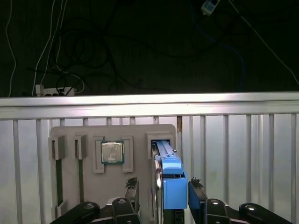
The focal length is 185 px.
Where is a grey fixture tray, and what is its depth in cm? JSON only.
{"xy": [140, 135], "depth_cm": 30.5}
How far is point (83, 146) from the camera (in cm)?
29.2
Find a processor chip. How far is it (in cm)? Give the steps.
Location: (112, 152)
Endpoints: (101, 152), (123, 152)
Span in pixels = 123 - 101 = 22 px
Actual span ≈ 3.6 cm
Distance = focal length · actual span / span in pixels = 185 · 3.6 / 22 = 30.3 cm
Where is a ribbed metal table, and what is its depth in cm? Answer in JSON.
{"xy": [233, 140], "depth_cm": 31.7}
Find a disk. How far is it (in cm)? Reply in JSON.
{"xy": [171, 179], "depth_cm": 15.6}
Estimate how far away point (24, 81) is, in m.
1.14
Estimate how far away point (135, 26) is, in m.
1.14
